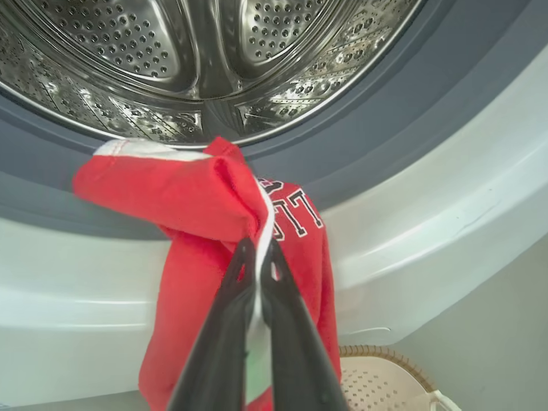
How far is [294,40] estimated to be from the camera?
0.475 meters

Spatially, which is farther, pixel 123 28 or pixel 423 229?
pixel 123 28

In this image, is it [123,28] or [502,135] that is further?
[123,28]

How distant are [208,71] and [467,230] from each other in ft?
1.407

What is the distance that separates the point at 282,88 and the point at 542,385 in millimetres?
734

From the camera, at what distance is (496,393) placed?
1.604 feet

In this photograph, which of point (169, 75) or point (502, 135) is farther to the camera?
point (169, 75)

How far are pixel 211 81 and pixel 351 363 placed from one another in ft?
1.537

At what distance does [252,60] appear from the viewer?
47.7cm

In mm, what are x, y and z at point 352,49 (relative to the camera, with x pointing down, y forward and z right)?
(-222, 410, 111)

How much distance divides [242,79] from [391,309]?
1.365ft

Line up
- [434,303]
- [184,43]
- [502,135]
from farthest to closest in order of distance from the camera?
[184,43] > [434,303] > [502,135]

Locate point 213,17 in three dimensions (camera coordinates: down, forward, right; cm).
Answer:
(-28.8, 43.0, -9.4)

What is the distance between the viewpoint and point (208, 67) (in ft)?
1.513

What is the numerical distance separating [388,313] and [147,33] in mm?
498

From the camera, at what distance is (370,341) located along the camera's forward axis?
35.7cm

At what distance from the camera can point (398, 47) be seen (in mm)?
185

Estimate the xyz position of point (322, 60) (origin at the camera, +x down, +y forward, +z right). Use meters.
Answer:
(-0.227, 0.450, 0.075)

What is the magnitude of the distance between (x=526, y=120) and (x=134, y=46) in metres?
0.469

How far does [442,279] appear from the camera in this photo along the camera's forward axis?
0.861ft

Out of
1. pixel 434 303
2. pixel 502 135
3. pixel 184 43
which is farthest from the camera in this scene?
pixel 184 43

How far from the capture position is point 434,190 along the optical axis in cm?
19.2

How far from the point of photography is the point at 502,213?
0.208 metres
